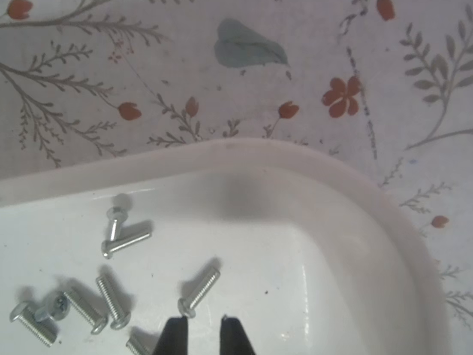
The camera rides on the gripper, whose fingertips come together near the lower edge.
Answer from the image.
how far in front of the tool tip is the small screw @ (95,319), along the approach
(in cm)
3.0
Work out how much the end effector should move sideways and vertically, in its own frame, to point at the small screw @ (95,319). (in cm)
left 5.2 and down 3.2
